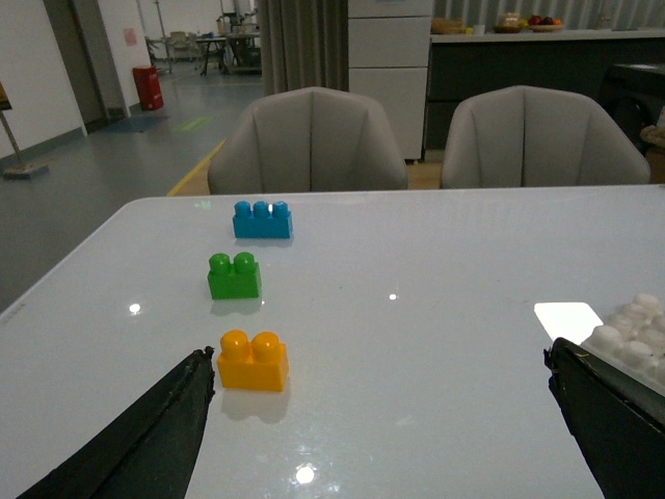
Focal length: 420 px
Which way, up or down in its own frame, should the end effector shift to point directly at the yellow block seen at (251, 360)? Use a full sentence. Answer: In the tool frame, pointing straight at the yellow block seen at (251, 360) requires the gripper to move down.
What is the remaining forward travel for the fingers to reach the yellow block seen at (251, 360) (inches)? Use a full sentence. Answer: Counting only the direction the gripper points, the yellow block seen at (251, 360) is ahead of the jaw tips by 8.6 inches.
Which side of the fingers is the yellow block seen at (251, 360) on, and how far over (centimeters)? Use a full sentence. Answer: Taken left-right from the claw, the yellow block seen at (251, 360) is located 8.6 centimeters left.
